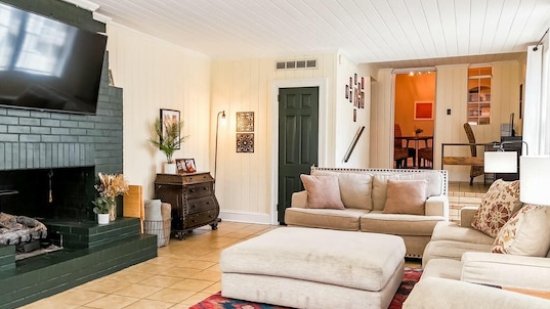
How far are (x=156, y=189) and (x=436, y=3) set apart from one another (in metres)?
3.87

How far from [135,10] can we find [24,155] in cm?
185

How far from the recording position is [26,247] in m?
3.95

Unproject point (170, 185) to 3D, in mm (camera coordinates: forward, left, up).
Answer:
(5869, 1311, -392)

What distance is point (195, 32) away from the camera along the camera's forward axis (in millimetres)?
5697

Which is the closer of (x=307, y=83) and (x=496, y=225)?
(x=496, y=225)

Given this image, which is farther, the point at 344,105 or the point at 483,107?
the point at 483,107

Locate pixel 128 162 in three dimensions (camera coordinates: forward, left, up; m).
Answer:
(5.57, 1.75, -0.09)

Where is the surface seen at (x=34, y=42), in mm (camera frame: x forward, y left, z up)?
(3709, 1917, 893)

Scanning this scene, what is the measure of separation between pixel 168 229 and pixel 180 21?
2383mm

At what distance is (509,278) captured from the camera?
2.45 metres

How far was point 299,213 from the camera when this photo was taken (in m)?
5.37

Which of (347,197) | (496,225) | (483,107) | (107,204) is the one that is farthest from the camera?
(483,107)

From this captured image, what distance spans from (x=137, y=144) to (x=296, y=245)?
3.00 metres

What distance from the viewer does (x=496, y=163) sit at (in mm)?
3815

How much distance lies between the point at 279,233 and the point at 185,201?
2.23 meters

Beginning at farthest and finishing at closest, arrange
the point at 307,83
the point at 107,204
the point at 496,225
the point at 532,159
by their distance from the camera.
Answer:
the point at 307,83
the point at 107,204
the point at 496,225
the point at 532,159

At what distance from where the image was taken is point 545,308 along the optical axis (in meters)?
1.65

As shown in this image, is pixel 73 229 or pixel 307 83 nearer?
pixel 73 229

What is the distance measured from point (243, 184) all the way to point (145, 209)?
89.9 inches

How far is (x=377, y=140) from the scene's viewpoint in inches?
396

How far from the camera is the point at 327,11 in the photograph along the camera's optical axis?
487 centimetres

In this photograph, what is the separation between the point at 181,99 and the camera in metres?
6.62
